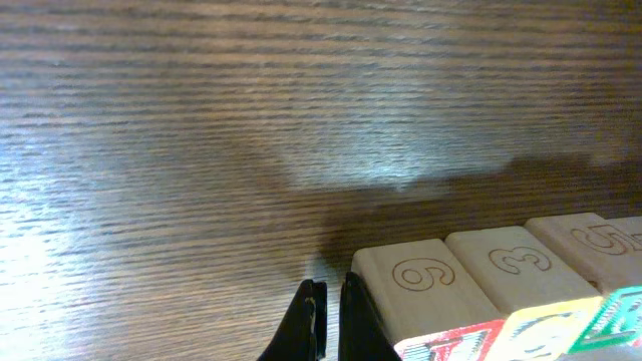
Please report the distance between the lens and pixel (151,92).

63 mm

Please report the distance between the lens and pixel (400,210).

94 mm

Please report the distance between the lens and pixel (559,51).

79 mm

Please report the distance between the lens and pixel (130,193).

73 mm

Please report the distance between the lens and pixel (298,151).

77 mm

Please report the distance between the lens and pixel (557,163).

99 mm

